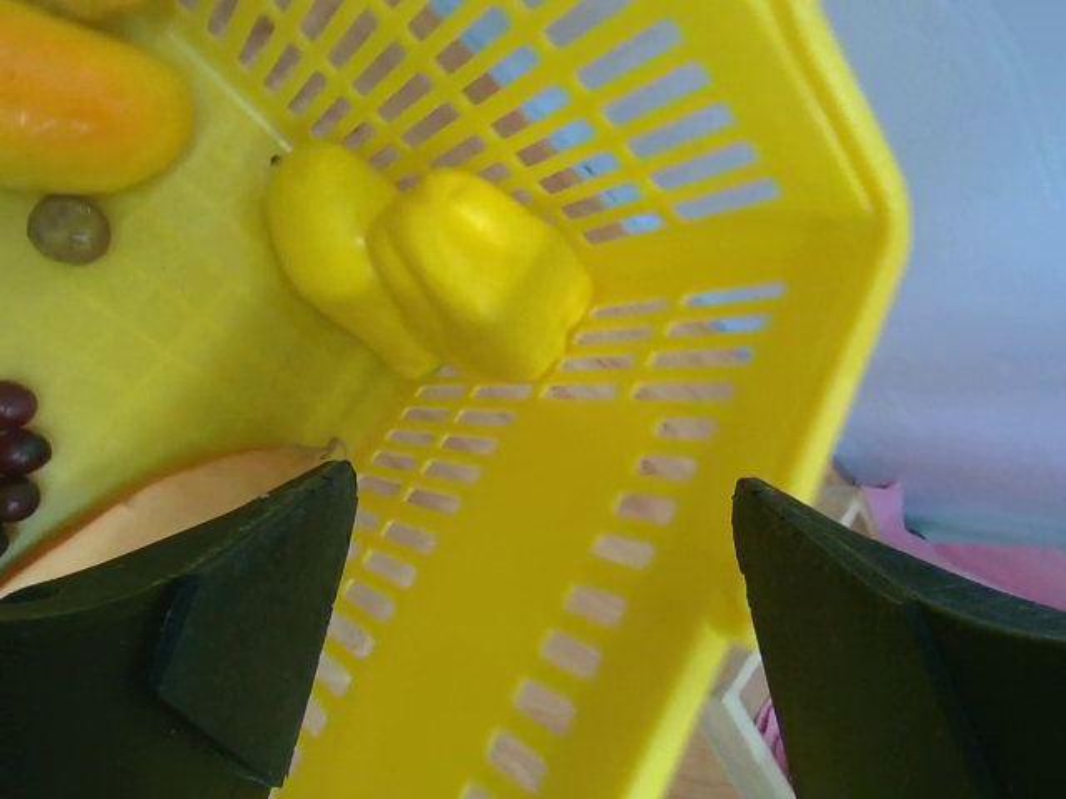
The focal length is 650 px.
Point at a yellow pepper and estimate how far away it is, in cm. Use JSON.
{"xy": [487, 282], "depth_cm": 26.0}
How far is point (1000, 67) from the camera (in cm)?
29.4
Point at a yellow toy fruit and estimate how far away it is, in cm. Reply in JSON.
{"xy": [323, 195], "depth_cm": 28.3}
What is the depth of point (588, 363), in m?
0.283
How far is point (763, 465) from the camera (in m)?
0.189
